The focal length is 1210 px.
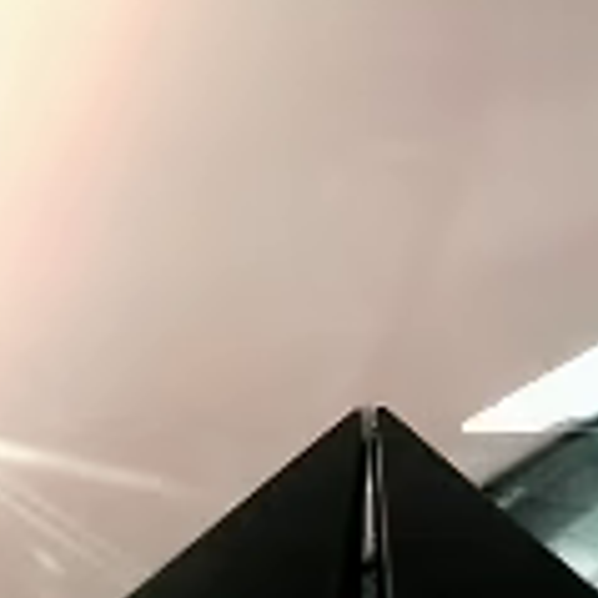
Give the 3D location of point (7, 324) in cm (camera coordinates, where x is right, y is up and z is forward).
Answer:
(-7.7, -0.7, 32.4)

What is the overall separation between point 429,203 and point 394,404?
0.257ft

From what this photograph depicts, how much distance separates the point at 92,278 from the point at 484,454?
0.747 feet

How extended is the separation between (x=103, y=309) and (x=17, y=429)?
0.040 metres

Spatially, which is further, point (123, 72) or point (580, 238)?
point (580, 238)

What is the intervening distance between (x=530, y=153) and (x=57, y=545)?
0.228m

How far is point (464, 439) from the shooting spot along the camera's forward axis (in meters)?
0.493

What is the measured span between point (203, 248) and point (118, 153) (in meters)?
0.045

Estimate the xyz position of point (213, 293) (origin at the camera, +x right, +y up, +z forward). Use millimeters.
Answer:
(-26, 2, 370)

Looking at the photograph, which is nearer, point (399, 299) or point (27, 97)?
point (27, 97)

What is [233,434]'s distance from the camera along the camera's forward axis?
39.7 cm

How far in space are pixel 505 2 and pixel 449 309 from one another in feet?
0.380

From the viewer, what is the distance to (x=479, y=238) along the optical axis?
1.497 feet

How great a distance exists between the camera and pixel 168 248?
35.3 cm

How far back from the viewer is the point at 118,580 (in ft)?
1.256

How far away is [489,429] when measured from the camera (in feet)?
1.650

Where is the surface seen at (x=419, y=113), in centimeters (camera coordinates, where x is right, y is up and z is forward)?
(4.1, 6.3, 40.9)

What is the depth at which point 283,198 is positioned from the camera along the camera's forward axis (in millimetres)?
377

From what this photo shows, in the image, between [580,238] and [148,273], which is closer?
[148,273]

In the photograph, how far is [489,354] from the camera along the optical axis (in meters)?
0.486

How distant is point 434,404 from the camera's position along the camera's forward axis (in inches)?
18.52
